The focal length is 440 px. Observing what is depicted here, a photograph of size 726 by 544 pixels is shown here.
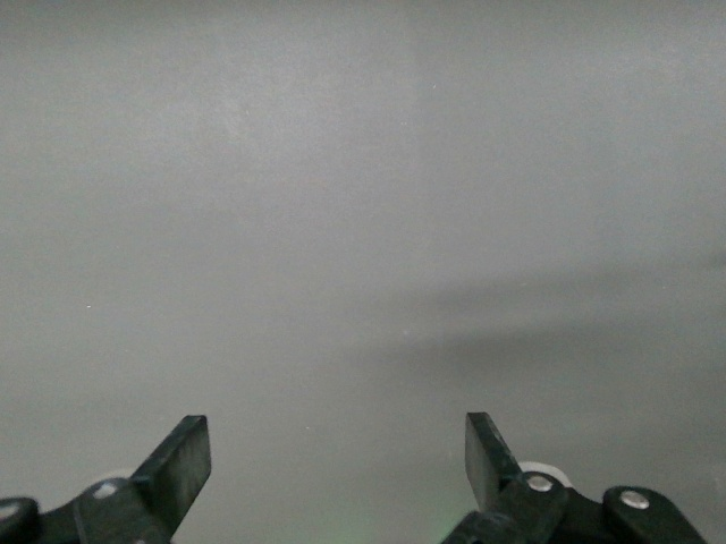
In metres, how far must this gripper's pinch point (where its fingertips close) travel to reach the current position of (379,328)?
0.393

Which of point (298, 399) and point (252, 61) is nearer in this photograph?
point (252, 61)

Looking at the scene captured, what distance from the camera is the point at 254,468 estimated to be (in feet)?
1.965

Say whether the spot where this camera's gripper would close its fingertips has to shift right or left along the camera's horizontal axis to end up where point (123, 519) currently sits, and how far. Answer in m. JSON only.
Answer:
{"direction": "left", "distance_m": 0.041}

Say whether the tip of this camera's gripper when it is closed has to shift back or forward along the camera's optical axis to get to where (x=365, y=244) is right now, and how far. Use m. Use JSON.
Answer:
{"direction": "forward", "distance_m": 0.371}

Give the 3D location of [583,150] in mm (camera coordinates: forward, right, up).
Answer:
(510, 254, 148)

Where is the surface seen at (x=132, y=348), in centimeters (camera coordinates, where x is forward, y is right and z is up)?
(56.5, -30.3, -9.3)

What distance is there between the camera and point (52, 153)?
516 mm

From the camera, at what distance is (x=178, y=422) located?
1.922 feet

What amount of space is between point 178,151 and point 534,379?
524 millimetres

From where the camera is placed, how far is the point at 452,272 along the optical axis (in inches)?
21.30

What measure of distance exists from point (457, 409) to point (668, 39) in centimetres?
49.9

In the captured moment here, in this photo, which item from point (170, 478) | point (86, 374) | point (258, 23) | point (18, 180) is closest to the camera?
point (170, 478)

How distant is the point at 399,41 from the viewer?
48.9cm

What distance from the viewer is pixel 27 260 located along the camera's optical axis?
0.543m

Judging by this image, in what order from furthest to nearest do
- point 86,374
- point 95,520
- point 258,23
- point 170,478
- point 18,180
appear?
point 86,374, point 18,180, point 258,23, point 170,478, point 95,520

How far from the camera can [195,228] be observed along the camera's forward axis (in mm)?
533

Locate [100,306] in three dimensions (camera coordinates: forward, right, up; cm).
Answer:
(55.4, -33.8, -3.8)

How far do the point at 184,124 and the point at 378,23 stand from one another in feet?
0.817

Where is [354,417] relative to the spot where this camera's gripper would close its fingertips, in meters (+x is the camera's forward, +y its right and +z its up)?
(0.417, -0.006, -0.124)

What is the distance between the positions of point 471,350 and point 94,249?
0.487 meters

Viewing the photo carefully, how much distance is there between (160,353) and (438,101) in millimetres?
464

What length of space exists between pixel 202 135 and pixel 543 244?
42.7cm

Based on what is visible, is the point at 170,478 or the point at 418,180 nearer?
the point at 170,478

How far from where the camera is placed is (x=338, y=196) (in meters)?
0.524

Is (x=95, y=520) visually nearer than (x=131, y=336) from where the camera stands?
Yes

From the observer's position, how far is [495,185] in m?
0.519
